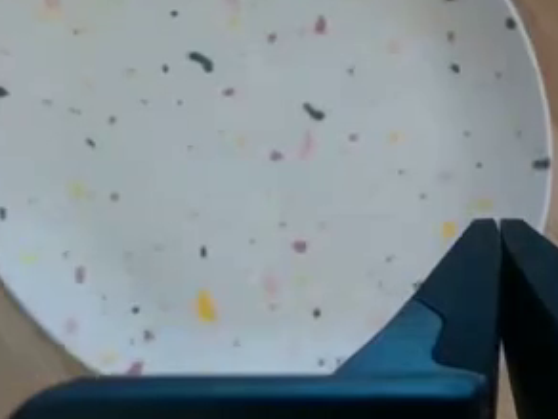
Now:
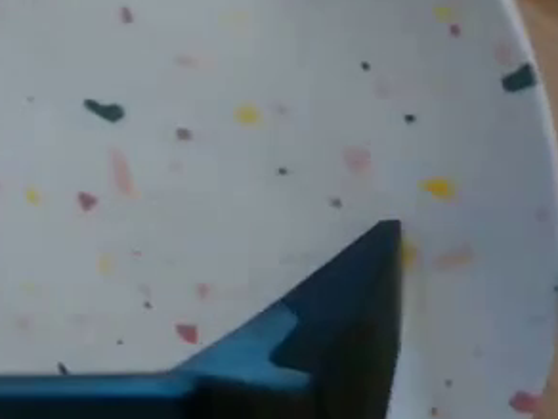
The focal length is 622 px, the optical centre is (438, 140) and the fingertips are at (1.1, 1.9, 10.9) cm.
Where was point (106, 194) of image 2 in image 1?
[290, 155]
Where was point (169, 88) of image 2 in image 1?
[357, 112]
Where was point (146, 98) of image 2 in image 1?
[341, 113]
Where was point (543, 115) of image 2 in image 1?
[547, 184]
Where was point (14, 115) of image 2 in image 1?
[257, 98]
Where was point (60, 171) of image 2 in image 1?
[268, 135]
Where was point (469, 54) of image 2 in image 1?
[521, 146]
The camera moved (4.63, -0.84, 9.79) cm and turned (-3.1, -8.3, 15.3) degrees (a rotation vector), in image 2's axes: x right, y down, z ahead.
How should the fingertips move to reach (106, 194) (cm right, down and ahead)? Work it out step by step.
Same point in image 1: (290, 155)
Lens distortion: small
Corrected for the turn = (290, 155) rotated by (3.1, 8.3, -15.3) degrees = (386, 148)
Shift in x = 386 - 106 = 280 px
Pixels from centre = 386 - 438 = -52 px
Depth = (focal length * move right - pixels from centre * move ahead) / shift = (622 * 4.63 - (-52) * 9.79) / 280 = (2879.86 - (-509.08)) / 280 = 3388.94 / 280 = 12.1 cm
Right of the camera = (x - centre x) * depth / focal length = (106 - 438) * 12.1 / 622 = -6.5 cm
Down from the camera = (y - centre y) * depth / focal length = (194 - 140) * 12.1 / 622 = 1.1 cm
From the fingertips = (right, down, depth) - fingertips = (-6.5, 1.1, 12.1) - (1.1, 1.9, 10.9) = (-7.6, -0.8, 1.2) cm
Would the fingertips close on that exact spot? no
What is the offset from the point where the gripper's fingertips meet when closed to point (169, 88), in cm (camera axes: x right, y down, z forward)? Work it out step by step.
Same point in image 1: (357, 112)
Lens distortion: small
Corrected for the turn = (357, 112) rotated by (3.1, 8.3, -15.3) degrees = (437, 89)
Shift in x = 437 - 169 = 268 px
Pixels from centre = 437 - 438 = -1 px
Depth = (focal length * move right - pixels from centre * move ahead) / shift = (622 * 4.63 - (-1) * 9.79) / 268 = (2879.86 - (-9.79)) / 268 = 2889.65 / 268 = 10.8 cm
Right of the camera = (x - centre x) * depth / focal length = (169 - 438) * 10.8 / 622 = -4.7 cm
Down from the camera = (y - centre y) * depth / focal length = (88 - 140) * 10.8 / 622 = -0.9 cm
From the fingertips = (right, down, depth) - fingertips = (-4.7, -0.9, 10.8) - (1.1, 1.9, 10.9) = (-5.8, -2.8, -0.1) cm
Would the fingertips close on that exact spot? no
